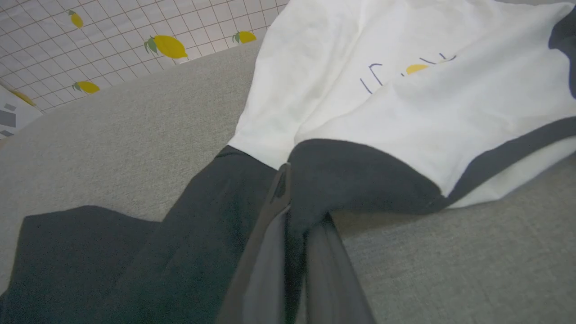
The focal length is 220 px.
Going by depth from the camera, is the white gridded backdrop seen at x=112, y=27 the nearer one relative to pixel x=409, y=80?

No.

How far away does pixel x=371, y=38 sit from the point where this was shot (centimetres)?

Pixel x=371, y=38 sits 22 cm from the camera.

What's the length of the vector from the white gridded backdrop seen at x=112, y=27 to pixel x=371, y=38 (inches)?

Measured in 3D, the distance from the white gridded backdrop seen at x=112, y=27 to pixel x=371, y=38 is 31 in.

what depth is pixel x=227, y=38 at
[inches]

In this image, the depth of pixel x=227, y=38 is roughly 29 in.

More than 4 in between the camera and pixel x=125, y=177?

Yes.

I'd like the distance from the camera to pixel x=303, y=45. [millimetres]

In camera coordinates, pixel x=303, y=45 has a depth of 217 mm.

